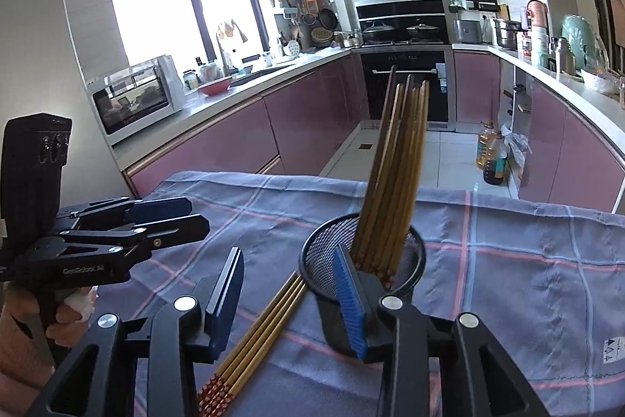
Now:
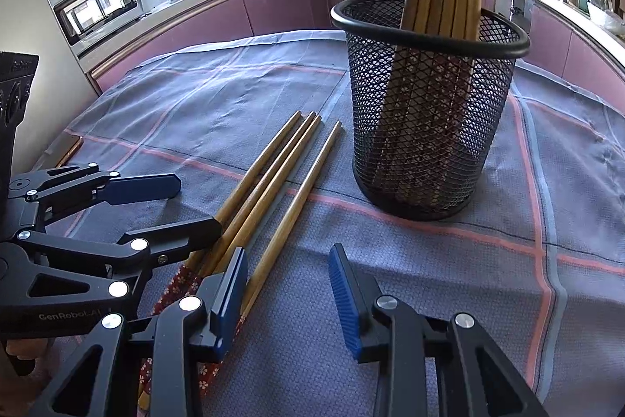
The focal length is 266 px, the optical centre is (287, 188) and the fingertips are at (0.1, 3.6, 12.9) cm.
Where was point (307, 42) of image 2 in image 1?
[309, 193]
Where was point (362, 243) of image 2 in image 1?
[317, 368]
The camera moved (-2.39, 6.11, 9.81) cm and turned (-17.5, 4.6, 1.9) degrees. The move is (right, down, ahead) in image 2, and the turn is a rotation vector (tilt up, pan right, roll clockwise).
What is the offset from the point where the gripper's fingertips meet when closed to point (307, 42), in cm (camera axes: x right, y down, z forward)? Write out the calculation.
Match in image 1: (309, 193)
Lens distortion: too large to triangulate
Depth ≈ 28.3 cm
Right of the camera ≈ 2.4 cm
Down from the camera ≈ -17.5 cm
Offset = (right, down, depth) − fingertips = (2.4, -17.5, 28.3) − (0.1, 3.6, 12.9) = (2.3, -21.1, 15.4) cm
Between the fingers? no
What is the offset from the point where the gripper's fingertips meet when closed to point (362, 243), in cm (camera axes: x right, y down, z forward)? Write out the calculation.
Match in image 1: (317, 368)
Lens distortion: too large to triangulate
Depth ≈ 12.6 cm
Right of the camera ≈ 3.7 cm
Down from the camera ≈ 2.7 cm
Offset = (right, down, depth) − fingertips = (3.7, 2.7, 12.6) − (0.1, 3.6, 12.9) = (3.6, -0.9, -0.3) cm
Between the fingers? maybe
